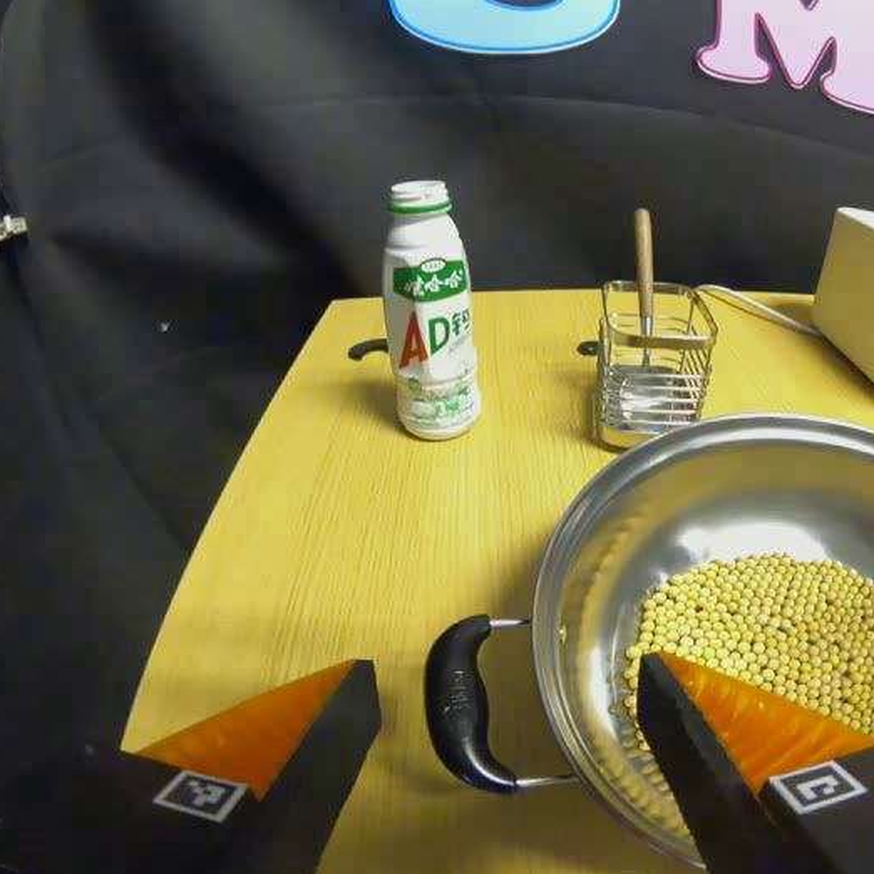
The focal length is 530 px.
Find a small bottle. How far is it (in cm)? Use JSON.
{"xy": [422, 248], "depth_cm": 31.4}
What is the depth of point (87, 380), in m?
0.571
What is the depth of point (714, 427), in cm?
26.7
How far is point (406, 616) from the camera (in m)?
0.264
